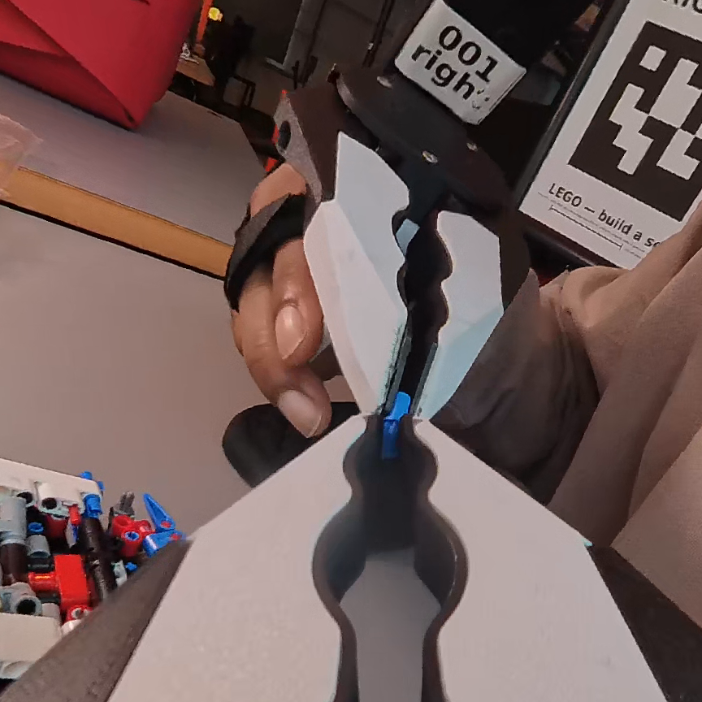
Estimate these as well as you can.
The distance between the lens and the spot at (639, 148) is 74.2 cm.
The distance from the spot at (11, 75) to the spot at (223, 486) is 80.3 cm.
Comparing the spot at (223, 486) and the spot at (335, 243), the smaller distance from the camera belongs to the spot at (335, 243).
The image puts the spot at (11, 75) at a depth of 93.9 cm.
